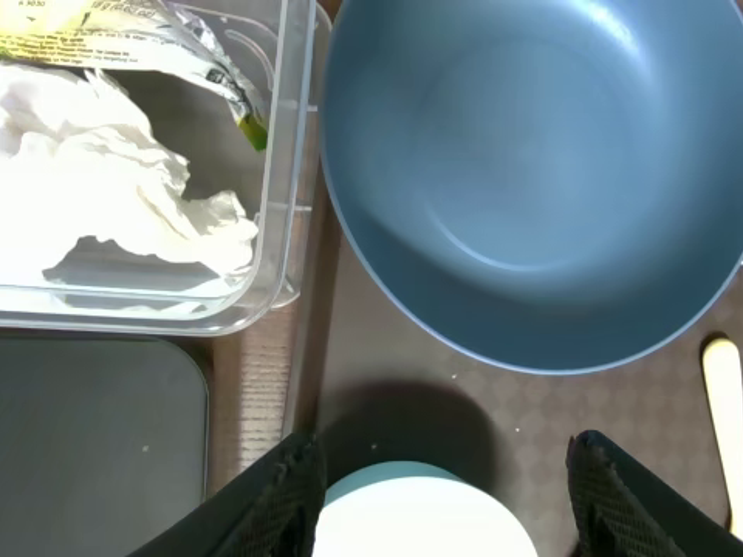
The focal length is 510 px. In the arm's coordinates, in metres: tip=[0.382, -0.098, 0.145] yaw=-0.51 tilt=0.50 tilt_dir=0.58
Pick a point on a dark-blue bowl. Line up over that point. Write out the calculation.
Dark-blue bowl: at (548, 129)
Going straight down, the gripper lands at: (364, 342)
Error right in the image ≈ 0.090 m
Error up in the image ≈ 0.107 m
Image right, in the arm's axes = (cos(yaw), sin(yaw)) = (cos(-0.51), sin(-0.51)) = (0.873, -0.488)
Image up, in the arm's axes = (-sin(yaw), cos(yaw)) = (0.488, 0.873)
Move = error right × image right + error up × image up = 0.090 × (0.873, -0.488) + 0.107 × (0.488, 0.873) = (0.131, 0.049) m
New position = tip + move = (0.382, -0.098) + (0.131, 0.049) = (0.513, -0.049) m
Distance to move = √(0.131² + 0.049²) = 0.140 m
Lined up already (within 0.02 m)? 0.140 ≥ 0.02, so no
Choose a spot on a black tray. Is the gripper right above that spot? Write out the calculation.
Black tray: at (397, 399)
Going straight down, the gripper lands at: (364, 342)
Error right in the image ≈ 0.015 m
Error up in the image ≈ -0.029 m
Image right, in the arm's axes = (cos(yaw), sin(yaw)) = (cos(-0.51), sin(-0.51)) = (0.873, -0.488)
Image up, in the arm's axes = (-sin(yaw), cos(yaw)) = (0.488, 0.873)
Move = error right × image right + error up × image up = 0.015 × (0.873, -0.488) + (-0.029) × (0.488, 0.873) = (-0.001, -0.033) m
New position = tip + move = (0.382, -0.098) + (-0.001, -0.033) = (0.381, -0.131) m
Distance to move = √((-0.001)² + (-0.033)²) = 0.033 m
Lined up (within 0.02 m)? 0.033 ≥ 0.02, so no
